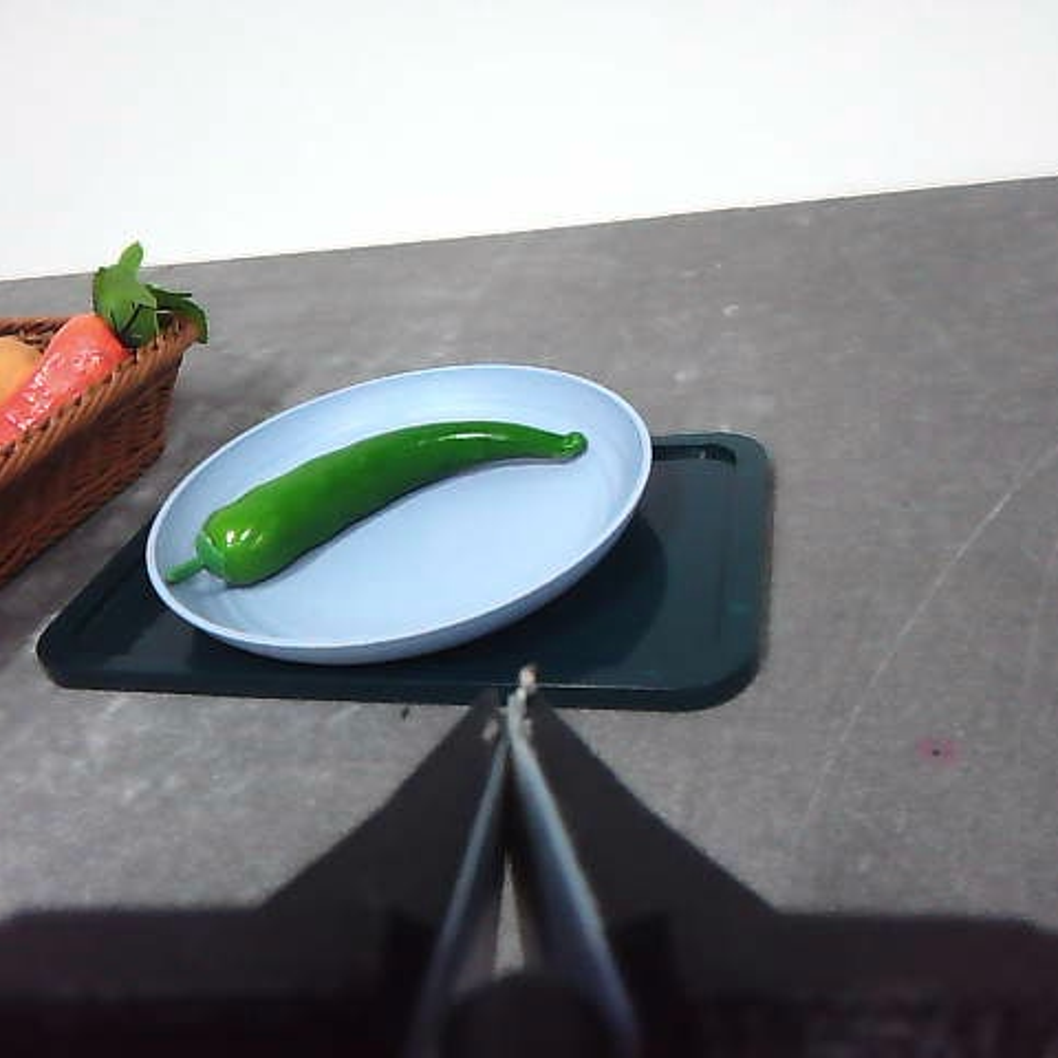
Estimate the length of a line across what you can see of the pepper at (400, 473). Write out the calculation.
Actual size ≈ 14.6 cm
Opposite edges: (195, 555), (525, 425)
Apparent size = √((525 - 195)² + (555 - 425)²) = 355 px
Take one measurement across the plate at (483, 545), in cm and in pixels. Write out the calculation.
Actual size ≈ 19.1 cm
Opposite edges: (156, 586), (650, 445)
Apparent size = √((650 - 156)² + (586 - 445)²) = 514 px
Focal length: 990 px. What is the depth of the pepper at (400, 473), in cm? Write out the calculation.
Distance from the camera = focal length · actual size / apparent size = 990 · 14.6 / 355 = 40.7 cm
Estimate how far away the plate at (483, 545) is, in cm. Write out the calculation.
Distance from the camera = focal length · actual size / apparent size = 990 · 19.1 / 514 = 36.8 cm
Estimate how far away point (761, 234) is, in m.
0.65
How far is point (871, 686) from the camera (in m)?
0.29
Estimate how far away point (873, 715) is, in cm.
28.6
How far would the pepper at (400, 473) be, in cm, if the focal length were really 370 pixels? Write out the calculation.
Distance from the camera = focal length · actual size / apparent size = 370 · 14.6 / 355 = 15.2 cm
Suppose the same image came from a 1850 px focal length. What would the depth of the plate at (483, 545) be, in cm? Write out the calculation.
Distance from the camera = focal length · actual size / apparent size = 1850 · 19.1 / 514 = 68.7 cm
